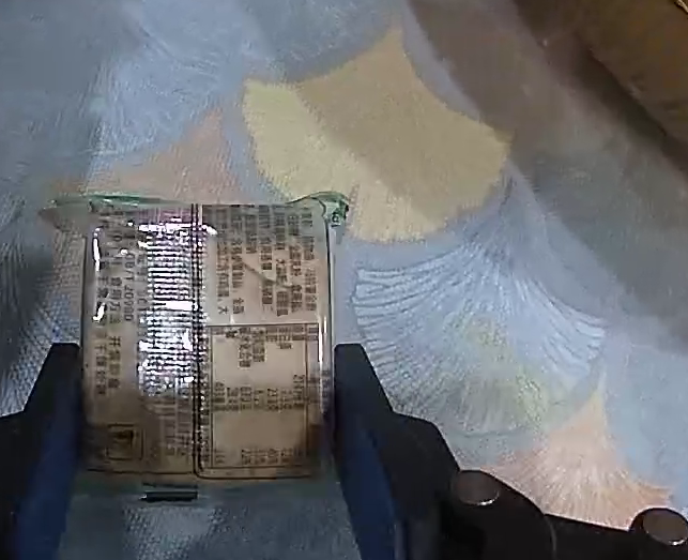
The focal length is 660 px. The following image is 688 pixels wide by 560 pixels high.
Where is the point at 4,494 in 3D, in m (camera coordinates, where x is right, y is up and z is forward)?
(-0.040, -0.028, 0.071)

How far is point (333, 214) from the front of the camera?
12.2 cm

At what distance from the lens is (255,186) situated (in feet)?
0.396

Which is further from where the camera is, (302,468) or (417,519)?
(302,468)

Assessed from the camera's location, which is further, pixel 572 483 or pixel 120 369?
pixel 572 483

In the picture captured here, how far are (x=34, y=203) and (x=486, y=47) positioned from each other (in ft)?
0.322

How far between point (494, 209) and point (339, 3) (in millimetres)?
53

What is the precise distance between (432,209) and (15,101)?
8.5 cm

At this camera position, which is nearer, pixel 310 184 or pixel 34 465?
pixel 34 465

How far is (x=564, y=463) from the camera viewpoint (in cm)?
12.3

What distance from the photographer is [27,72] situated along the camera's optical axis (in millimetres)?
117

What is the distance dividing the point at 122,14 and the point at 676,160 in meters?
0.127

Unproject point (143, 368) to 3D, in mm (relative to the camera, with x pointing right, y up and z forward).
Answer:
(-31, -15, 102)

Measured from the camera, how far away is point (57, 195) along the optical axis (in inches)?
4.49

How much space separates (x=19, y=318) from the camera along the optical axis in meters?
0.110

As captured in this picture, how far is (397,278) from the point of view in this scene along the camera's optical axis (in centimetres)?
12.3

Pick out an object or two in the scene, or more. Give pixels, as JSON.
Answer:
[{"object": "clear-wrapped biscuit pack", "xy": [208, 348]}]

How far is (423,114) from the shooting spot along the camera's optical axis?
0.129 meters
